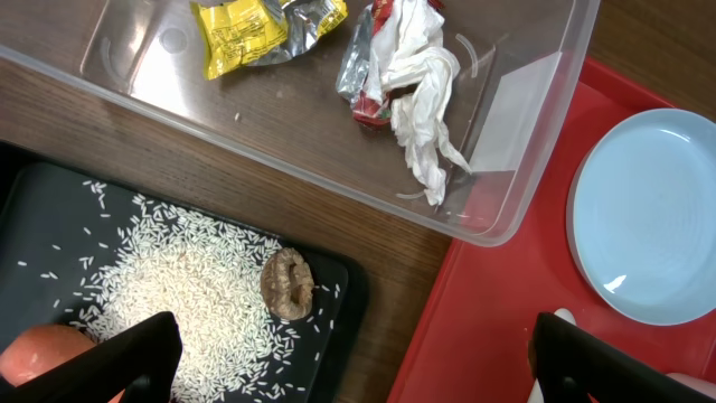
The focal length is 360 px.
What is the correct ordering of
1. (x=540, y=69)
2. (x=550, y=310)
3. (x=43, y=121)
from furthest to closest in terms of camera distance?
(x=550, y=310)
(x=43, y=121)
(x=540, y=69)

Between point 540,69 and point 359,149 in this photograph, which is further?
point 359,149

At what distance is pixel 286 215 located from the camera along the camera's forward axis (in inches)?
11.09

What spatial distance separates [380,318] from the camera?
0.294 m

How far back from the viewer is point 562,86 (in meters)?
0.212

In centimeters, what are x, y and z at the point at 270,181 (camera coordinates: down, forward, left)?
(-1.6, 28.0, 6.8)

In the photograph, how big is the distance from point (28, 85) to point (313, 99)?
201mm

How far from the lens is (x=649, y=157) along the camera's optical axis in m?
0.327

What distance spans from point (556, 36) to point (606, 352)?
220 millimetres

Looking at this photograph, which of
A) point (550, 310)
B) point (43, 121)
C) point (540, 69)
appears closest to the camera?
point (540, 69)

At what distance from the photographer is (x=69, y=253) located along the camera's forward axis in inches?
10.04

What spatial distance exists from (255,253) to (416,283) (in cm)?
13.1

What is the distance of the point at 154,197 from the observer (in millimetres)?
265

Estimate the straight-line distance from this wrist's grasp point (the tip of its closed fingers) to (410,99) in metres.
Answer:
0.189

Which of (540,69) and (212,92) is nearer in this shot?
(540,69)

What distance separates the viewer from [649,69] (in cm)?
33.0

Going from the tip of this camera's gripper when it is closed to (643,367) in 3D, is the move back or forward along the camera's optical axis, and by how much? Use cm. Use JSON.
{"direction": "back", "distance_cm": 3.0}

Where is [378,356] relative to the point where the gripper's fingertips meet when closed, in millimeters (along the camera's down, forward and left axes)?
(91, 198, -17)

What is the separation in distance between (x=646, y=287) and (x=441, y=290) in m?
0.197

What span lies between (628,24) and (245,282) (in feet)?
1.321

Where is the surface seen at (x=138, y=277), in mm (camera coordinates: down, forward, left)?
(54, 261, 160)

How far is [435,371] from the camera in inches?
11.73

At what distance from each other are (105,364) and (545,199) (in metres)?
0.325

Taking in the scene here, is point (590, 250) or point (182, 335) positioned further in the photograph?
point (590, 250)

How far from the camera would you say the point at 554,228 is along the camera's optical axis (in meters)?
0.315

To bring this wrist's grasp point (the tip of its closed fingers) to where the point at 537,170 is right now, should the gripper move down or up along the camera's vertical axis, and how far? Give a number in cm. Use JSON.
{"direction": "up", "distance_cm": 5.2}

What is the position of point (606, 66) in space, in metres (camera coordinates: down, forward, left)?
(-0.123, 0.323, -0.224)
